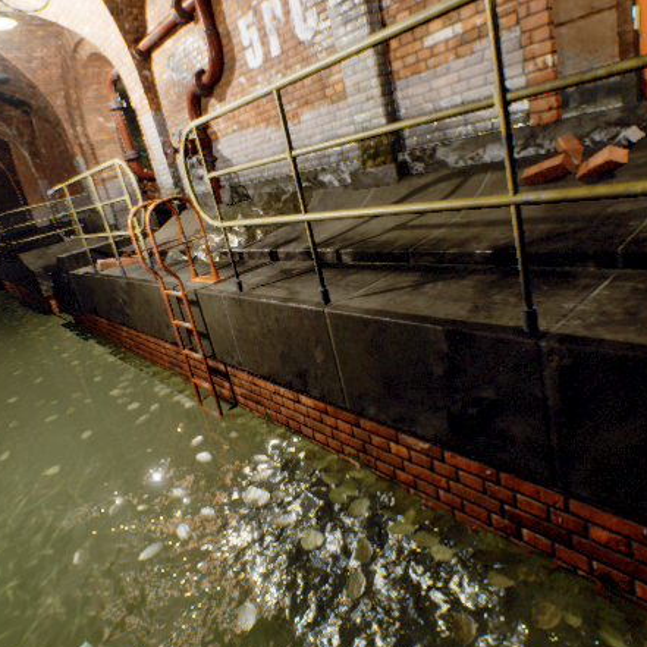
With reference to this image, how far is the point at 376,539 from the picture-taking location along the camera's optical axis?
3.60m

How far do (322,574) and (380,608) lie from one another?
774 millimetres

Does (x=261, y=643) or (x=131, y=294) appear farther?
(x=261, y=643)

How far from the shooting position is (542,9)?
3234 millimetres

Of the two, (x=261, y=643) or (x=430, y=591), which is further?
(x=261, y=643)

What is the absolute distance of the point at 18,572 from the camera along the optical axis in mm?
8846

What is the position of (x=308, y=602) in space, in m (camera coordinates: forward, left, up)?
(5.13, 0.18, -2.83)

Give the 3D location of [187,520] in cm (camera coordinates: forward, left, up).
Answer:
(785, 226, -316)

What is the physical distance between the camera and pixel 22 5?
7165 millimetres

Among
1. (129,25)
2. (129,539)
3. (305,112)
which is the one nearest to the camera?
(305,112)

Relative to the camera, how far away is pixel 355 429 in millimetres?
3228

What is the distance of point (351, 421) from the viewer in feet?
10.6

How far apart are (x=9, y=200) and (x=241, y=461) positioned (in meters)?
19.4

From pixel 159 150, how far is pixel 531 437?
26.0ft

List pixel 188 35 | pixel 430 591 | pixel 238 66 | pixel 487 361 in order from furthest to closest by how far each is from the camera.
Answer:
pixel 188 35
pixel 238 66
pixel 430 591
pixel 487 361

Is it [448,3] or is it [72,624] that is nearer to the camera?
[448,3]

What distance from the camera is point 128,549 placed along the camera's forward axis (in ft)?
27.0

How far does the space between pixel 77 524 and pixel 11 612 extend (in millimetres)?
1662

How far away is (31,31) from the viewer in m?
8.87

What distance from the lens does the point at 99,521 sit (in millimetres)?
9099

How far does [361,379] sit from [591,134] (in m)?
2.47

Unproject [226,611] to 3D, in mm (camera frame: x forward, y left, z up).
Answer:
(6510, 1315, -3755)

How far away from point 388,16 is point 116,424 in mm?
8781
